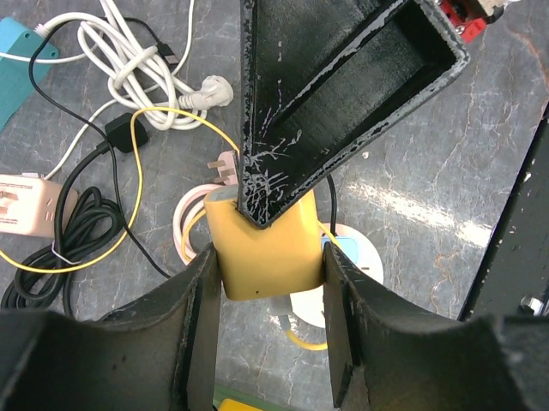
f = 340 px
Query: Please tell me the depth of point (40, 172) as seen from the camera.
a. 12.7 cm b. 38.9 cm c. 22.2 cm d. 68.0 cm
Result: b
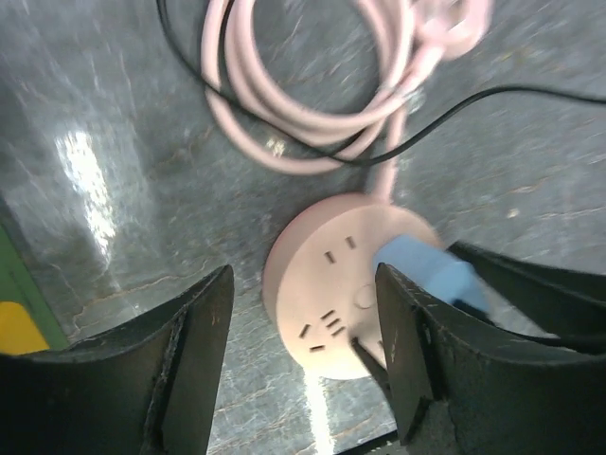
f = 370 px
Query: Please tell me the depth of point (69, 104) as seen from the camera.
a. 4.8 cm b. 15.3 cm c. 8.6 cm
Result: b
